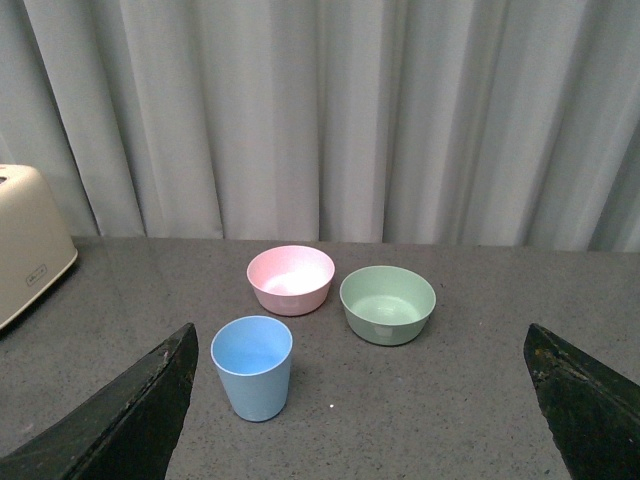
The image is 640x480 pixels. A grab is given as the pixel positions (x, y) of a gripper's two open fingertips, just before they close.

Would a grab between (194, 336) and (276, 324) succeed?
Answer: No

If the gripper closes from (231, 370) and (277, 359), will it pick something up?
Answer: No

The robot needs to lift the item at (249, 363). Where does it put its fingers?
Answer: [[208, 372], [300, 357]]

